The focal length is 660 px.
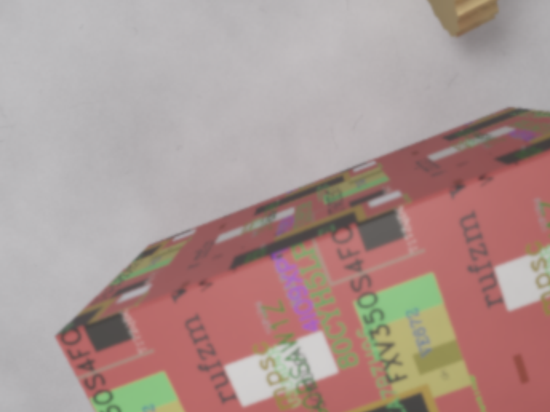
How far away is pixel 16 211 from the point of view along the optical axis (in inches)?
9.41

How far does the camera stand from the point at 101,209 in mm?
237

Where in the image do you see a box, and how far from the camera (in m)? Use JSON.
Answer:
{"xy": [408, 390], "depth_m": 0.147}

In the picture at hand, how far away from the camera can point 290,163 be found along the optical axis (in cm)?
23.0

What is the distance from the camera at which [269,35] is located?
0.223m

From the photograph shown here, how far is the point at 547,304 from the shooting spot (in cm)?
14.2
